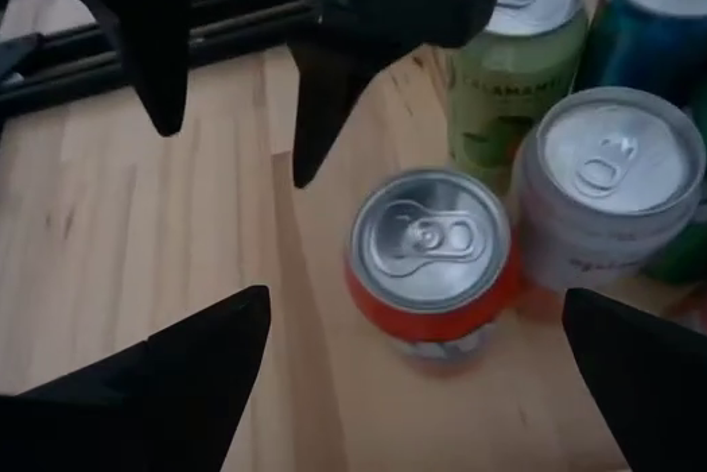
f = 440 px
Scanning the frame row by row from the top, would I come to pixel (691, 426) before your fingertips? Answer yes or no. No.
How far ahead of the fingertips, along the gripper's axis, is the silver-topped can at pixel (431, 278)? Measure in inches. 1.5 inches.
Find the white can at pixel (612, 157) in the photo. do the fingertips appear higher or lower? Lower.
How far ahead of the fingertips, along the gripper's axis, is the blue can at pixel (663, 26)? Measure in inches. 3.5 inches.
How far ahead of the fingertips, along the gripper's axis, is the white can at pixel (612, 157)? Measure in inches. 2.2 inches.
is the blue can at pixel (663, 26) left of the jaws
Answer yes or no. No.
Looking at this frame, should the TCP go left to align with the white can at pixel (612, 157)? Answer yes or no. No.
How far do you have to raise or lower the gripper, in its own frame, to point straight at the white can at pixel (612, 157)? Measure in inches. 1.1 inches up.
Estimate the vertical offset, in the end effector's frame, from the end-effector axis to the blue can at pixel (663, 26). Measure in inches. 2.9 inches up.
